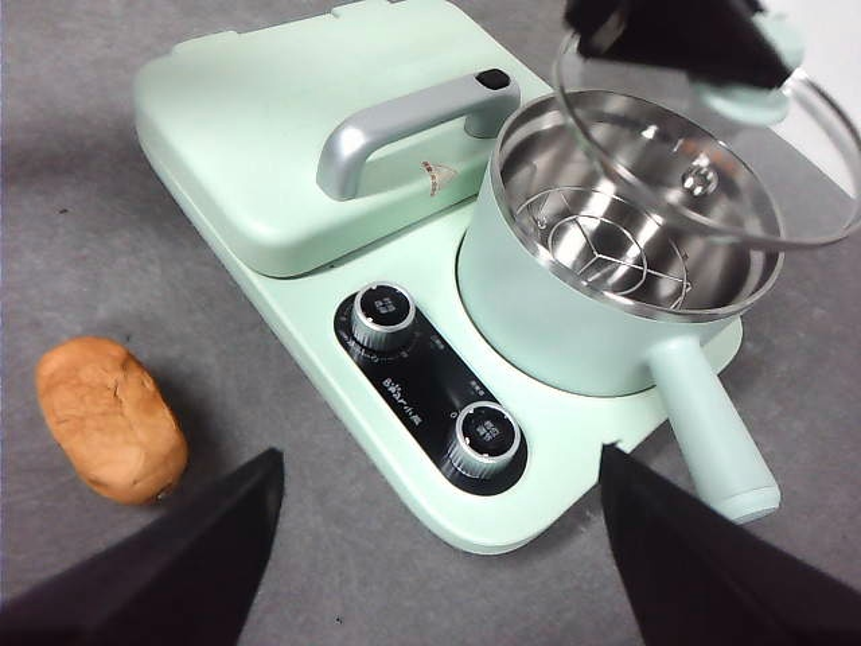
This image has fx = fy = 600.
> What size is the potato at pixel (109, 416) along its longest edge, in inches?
I'd guess 3.6 inches.
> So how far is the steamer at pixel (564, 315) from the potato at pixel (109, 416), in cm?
22.2 centimeters or so.
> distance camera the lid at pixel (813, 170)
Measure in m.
0.621 meters, roughly.
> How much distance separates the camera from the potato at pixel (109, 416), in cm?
Close to 29.0 centimeters.
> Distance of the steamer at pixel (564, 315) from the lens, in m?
Estimated at 0.292 meters.
